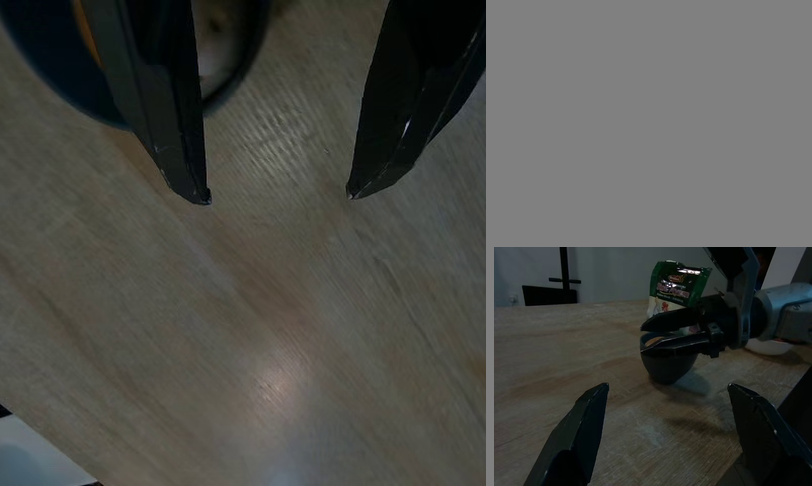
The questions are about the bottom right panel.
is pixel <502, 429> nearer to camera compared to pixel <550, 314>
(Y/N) Y
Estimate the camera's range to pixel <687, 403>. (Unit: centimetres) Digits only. 29.6
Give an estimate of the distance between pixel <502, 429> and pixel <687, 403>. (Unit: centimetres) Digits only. 23.0
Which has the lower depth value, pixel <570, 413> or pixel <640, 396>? pixel <570, 413>
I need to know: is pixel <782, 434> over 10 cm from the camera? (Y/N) N
